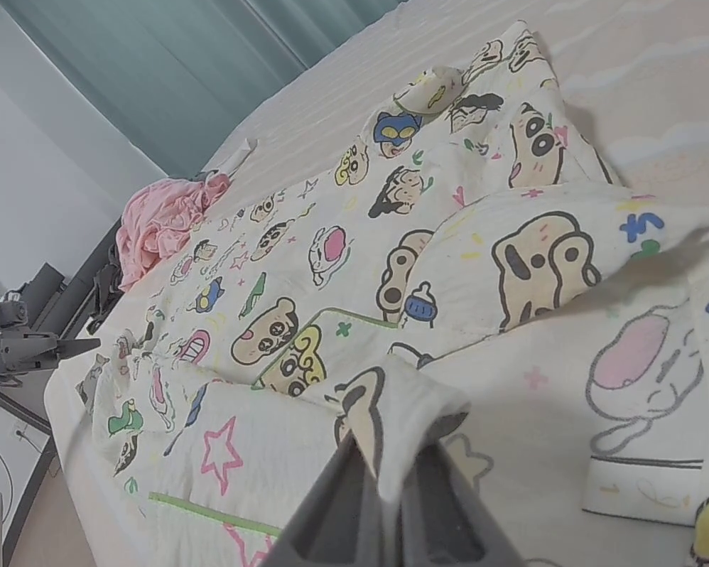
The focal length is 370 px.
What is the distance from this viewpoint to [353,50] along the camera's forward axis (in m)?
0.871

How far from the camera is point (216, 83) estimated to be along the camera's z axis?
1.775 m

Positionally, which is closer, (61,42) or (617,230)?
(617,230)

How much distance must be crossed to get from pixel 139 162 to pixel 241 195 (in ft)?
8.051

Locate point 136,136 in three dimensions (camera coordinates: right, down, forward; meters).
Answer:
(-1.602, -1.014, 2.308)

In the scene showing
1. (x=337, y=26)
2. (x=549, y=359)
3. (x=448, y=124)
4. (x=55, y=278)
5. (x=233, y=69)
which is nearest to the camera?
(x=549, y=359)

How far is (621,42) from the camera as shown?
0.553 feet

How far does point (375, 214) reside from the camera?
247 millimetres

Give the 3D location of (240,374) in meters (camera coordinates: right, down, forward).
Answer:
(-0.077, 0.063, 0.245)

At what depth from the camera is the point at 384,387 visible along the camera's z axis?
0.090m

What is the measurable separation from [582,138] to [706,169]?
0.053 m

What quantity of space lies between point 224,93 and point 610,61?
208.8cm

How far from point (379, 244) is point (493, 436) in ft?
0.457

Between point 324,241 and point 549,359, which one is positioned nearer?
point 549,359

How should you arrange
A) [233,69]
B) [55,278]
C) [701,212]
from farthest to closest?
[55,278], [233,69], [701,212]

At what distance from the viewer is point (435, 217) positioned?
181 millimetres

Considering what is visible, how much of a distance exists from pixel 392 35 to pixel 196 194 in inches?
21.37

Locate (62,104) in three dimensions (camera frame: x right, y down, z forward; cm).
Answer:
(-210.8, -117.9, 200.6)

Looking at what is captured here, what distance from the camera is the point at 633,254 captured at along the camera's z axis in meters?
0.084

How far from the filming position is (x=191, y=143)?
7.291 feet

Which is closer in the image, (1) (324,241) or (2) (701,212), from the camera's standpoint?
(2) (701,212)

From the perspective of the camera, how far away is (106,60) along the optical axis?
5.916ft

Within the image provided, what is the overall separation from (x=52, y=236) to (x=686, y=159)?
300.0cm
